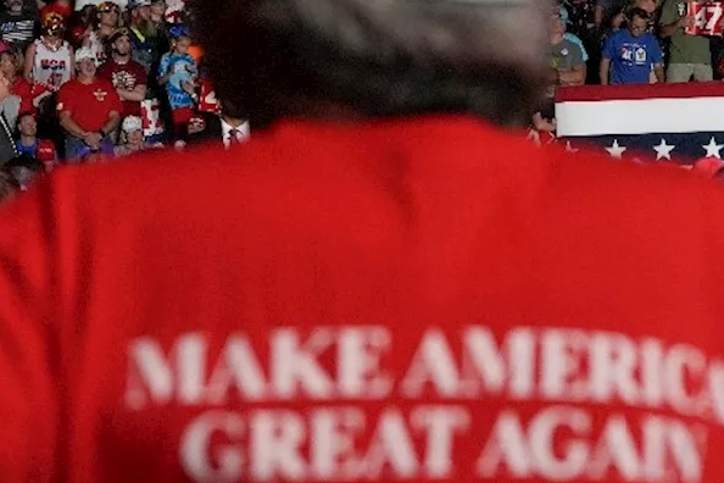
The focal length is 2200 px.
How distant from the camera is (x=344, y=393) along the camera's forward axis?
1137 millimetres

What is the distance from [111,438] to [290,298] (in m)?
0.12

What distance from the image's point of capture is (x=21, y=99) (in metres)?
15.9

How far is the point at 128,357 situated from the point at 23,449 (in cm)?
7

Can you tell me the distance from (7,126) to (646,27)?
15.2 feet

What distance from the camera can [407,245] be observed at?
116 centimetres

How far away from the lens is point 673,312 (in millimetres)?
1179

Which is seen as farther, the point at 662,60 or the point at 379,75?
the point at 662,60

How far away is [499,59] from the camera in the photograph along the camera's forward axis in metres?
1.22

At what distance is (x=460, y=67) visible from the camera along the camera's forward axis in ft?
3.99

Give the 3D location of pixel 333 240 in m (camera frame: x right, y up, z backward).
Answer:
(-0.02, 0.00, -1.16)

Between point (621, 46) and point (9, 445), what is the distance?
14.8m

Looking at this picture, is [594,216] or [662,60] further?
[662,60]

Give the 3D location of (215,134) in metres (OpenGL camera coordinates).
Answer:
(-1.00, 0.73, -15.00)

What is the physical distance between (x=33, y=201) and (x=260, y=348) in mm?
148

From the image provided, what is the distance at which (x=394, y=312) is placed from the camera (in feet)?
3.77

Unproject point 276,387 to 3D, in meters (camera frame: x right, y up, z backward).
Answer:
(-0.04, -0.07, -1.14)

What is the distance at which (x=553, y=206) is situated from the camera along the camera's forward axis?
120 centimetres

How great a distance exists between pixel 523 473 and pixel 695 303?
14cm

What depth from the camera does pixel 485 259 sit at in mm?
1166
